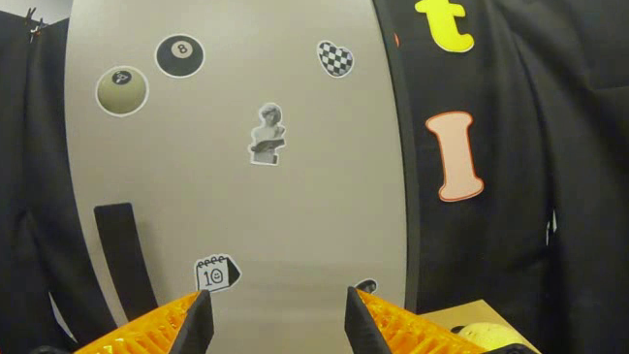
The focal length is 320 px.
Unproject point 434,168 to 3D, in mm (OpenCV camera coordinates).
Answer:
(374, -28, 913)

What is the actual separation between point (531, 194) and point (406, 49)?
26.96 inches

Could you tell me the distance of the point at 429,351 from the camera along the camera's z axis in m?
0.087

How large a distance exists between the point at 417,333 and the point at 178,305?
0.344ft

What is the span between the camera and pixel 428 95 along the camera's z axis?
91.1cm

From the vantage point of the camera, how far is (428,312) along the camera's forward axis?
37.04 inches

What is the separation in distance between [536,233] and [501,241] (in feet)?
0.455

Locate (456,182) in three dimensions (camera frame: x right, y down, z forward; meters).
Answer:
(0.455, 0.024, 0.915)

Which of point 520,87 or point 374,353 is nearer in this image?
point 374,353

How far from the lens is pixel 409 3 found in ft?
2.997

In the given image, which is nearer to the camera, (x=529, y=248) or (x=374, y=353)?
(x=374, y=353)

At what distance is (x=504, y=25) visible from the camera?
88.6 cm

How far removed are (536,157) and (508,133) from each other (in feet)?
0.458

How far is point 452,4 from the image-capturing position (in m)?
0.919

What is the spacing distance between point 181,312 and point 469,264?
103.4cm

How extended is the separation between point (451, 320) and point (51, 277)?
104.8 cm

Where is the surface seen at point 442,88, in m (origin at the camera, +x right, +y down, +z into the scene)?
(0.423, -0.317, 0.913)

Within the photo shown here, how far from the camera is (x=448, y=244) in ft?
3.034

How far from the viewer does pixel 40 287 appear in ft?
1.133

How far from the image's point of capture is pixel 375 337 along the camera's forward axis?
10.2 cm
